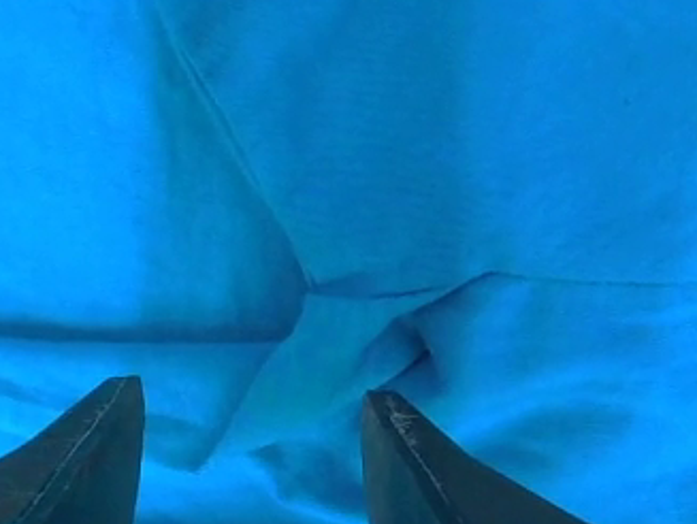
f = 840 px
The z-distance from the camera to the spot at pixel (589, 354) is 15.7 cm.
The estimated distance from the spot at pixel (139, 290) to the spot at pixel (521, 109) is 8.1 cm.
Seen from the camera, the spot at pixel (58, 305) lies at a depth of 17.1 cm.
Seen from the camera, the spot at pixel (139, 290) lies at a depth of 16.7 cm.
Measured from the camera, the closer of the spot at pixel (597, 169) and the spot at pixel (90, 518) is the spot at pixel (90, 518).
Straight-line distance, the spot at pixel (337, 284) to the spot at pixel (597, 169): 4.9 cm.
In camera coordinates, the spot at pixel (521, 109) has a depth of 14.0 cm.
